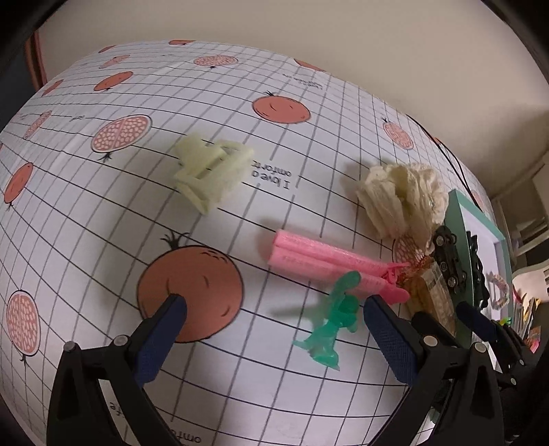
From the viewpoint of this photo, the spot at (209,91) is 206mm away.
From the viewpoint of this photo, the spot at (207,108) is 192mm away.
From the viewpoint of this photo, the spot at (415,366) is 52mm away.
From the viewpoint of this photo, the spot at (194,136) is 130mm away.
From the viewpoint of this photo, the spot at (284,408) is 103mm away.
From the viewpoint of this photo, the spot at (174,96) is 192mm away.
